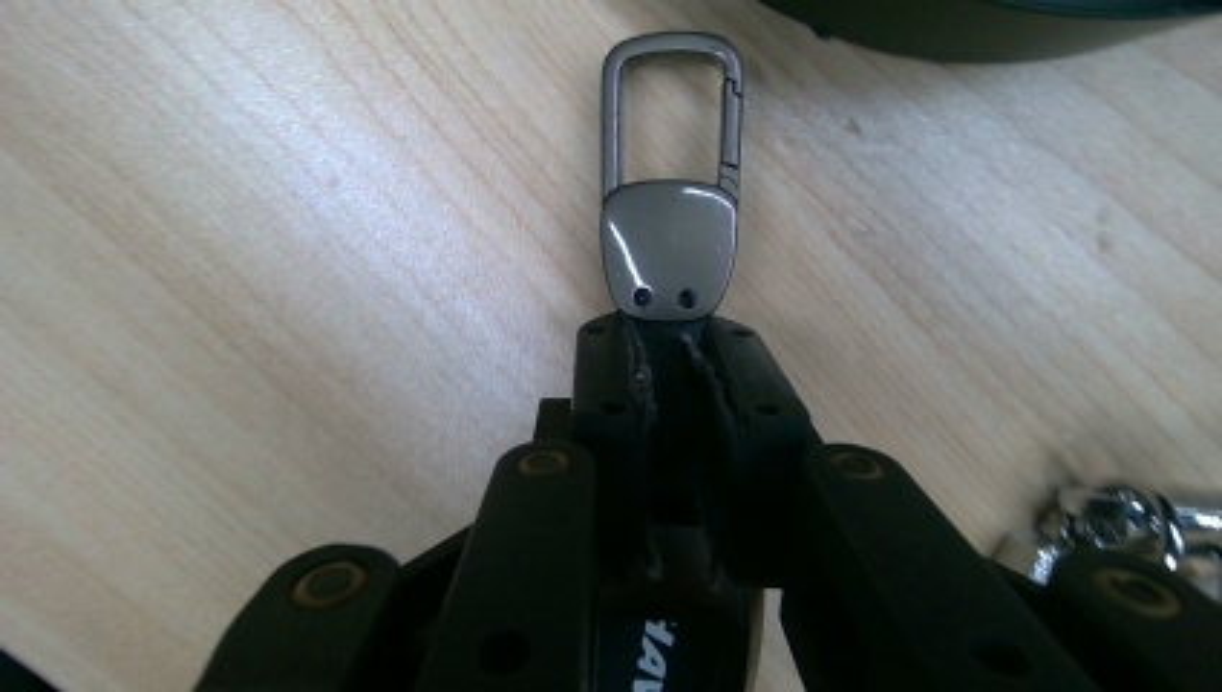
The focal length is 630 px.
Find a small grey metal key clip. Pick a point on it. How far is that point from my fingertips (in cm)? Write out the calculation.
Where the fingertips would meet: pixel (659, 382), depth ≈ 11.2 cm
Small grey metal key clip: pixel (667, 217), depth ≈ 7.8 cm
Ahead = object depth - fingertip depth = 7.8 - 11.2 = -3.4 cm
Right of the fingertips ≈ -0.2 cm
Down from the fingertips ≈ -2.2 cm
Total distance = √(ahead² + right² + down²) = √((-3.4)² + (-0.2)² + (-2.2)²) = 4.1 cm
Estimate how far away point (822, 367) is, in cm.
11.2
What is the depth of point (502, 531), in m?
0.061
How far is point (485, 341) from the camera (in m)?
0.113
